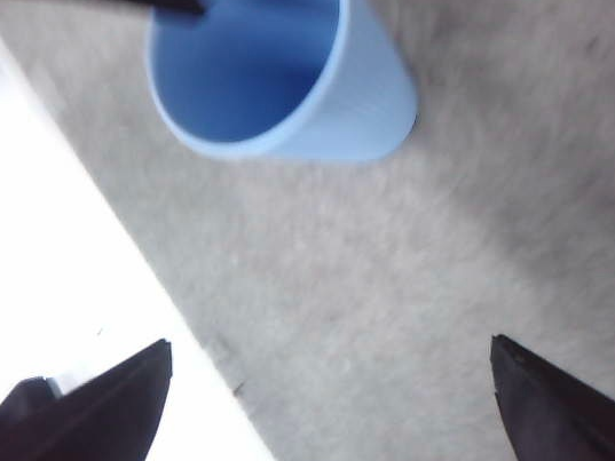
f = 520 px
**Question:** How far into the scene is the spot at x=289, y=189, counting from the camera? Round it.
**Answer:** Its depth is about 29 cm.

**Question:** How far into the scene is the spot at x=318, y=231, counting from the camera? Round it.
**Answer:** Its depth is about 28 cm.

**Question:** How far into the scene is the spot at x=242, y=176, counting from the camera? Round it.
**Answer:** Its depth is about 30 cm.

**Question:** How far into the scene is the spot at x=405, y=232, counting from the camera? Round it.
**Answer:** Its depth is about 25 cm.

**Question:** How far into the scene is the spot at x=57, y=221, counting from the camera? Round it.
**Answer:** Its depth is about 38 cm.

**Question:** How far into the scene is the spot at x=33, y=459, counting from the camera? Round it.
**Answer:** Its depth is about 8 cm.

